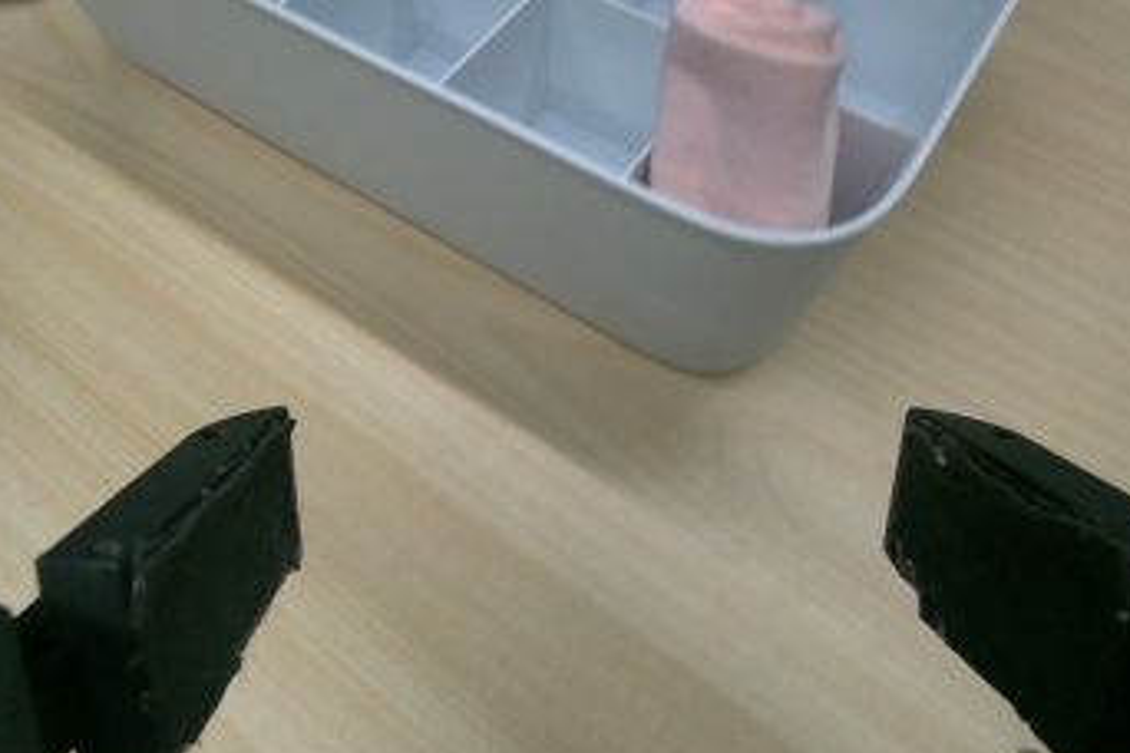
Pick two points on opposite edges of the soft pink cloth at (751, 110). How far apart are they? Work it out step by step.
Physical size ~ 4.5 cm
Edges: (662, 100), (836, 120)
Size in pixels = sqrt((836 - 662)**2 + (120 - 100)**2) = 175 px
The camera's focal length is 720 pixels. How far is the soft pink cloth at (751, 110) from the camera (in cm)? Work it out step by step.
Depth = focal length * physical size / size in pixels = 720 * 4.5 / 175 = 18.5 cm
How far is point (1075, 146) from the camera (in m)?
0.273
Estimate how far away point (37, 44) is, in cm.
29.0
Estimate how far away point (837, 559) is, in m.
0.204
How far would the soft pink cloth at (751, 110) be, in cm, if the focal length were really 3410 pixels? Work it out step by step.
Depth = focal length * physical size / size in pixels = 3410 * 4.5 / 175 = 87.7 cm
